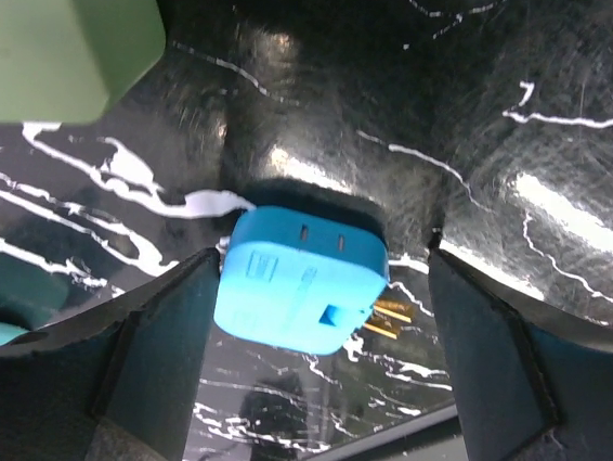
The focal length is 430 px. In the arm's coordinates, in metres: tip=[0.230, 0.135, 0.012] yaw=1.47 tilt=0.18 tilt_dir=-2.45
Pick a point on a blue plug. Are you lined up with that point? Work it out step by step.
Blue plug: at (303, 279)
Going straight down, the gripper lands at: (323, 260)
Error right in the picture ≈ -0.005 m
Error up in the picture ≈ 0.000 m
Picture right, in the arm's axes = (cos(yaw), sin(yaw)) = (cos(1.47), sin(1.47)) = (0.101, 0.995)
Picture up, in the arm's axes = (-sin(yaw), cos(yaw)) = (-0.995, 0.101)
Move = error right · picture right + error up · picture up = -0.005 · (0.101, 0.995) + 0.000 · (-0.995, 0.101) = (-0.001, -0.005) m
Target = tip + move = (0.230, 0.135) + (-0.001, -0.005) = (0.229, 0.130) m
Length of the move = √((-0.001)² + (-0.005)²) = 0.005 m
Lined up (within 0.02 m)? 0.005 < 0.02, so yes
